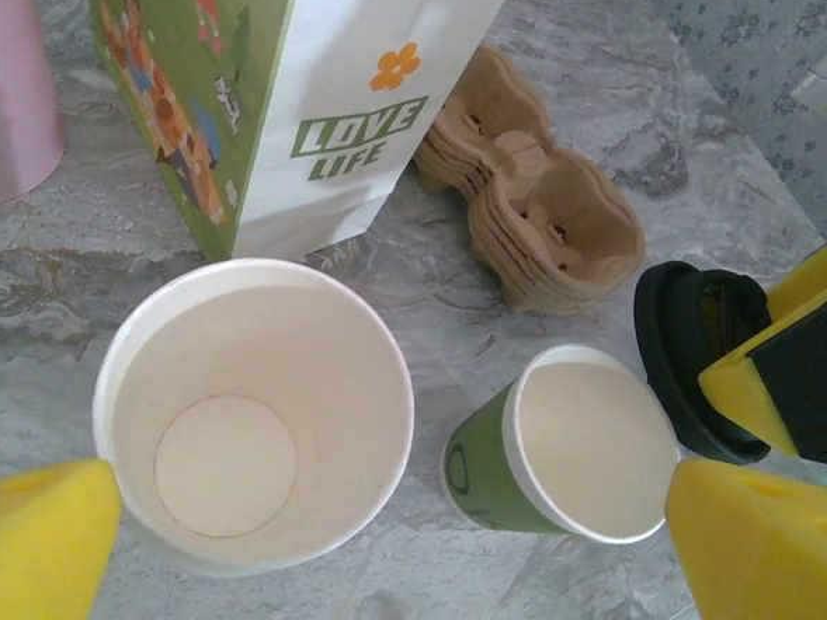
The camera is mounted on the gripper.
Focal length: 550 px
When passing the lid at (x=694, y=354) over to the taller lidless cup at (x=252, y=410), does the object travel leftward in the photo?
[A] yes
[B] no
A
Which side of the taller lidless cup at (x=252, y=410) needs a block so the lid at (x=694, y=354) can't slide sideways into it, left or right, from the camera's view?
[A] left
[B] right
B
